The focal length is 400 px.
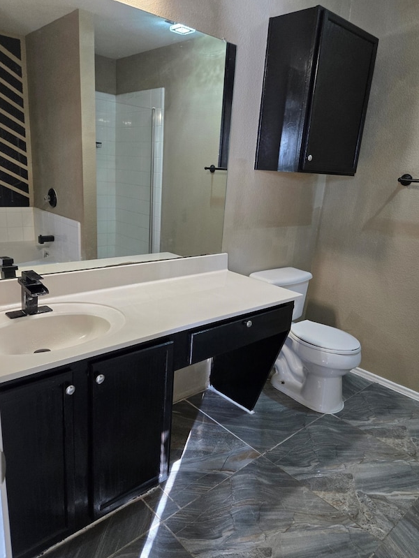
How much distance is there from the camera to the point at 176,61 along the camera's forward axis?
1.85 m

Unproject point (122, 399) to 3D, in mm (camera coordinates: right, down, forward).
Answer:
(-302, 420, 1381)

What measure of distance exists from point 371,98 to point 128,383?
2.32m

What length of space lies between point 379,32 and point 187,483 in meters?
2.77

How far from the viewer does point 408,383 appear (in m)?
2.61

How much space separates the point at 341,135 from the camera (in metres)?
2.32

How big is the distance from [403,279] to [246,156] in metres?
1.28

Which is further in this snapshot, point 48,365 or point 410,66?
point 410,66

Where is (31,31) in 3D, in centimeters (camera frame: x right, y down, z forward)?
(-64, -88, 142)

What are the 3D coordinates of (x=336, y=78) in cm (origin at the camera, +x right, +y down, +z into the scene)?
(68, -107, 213)

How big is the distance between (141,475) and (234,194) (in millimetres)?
1480

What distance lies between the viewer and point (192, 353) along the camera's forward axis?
1547mm

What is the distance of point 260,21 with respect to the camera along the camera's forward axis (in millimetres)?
2057

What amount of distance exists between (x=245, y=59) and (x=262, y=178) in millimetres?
636

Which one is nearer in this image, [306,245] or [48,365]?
[48,365]

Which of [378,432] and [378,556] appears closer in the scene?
[378,556]

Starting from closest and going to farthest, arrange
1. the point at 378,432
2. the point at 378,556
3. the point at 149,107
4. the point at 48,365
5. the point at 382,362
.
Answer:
the point at 48,365 < the point at 378,556 < the point at 149,107 < the point at 378,432 < the point at 382,362

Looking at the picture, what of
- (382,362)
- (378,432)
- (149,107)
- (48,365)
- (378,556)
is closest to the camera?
(48,365)

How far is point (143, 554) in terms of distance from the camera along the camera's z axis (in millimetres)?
1433

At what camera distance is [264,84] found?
216 centimetres

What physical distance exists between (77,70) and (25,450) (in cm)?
138

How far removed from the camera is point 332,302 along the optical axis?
9.73ft

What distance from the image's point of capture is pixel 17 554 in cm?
127
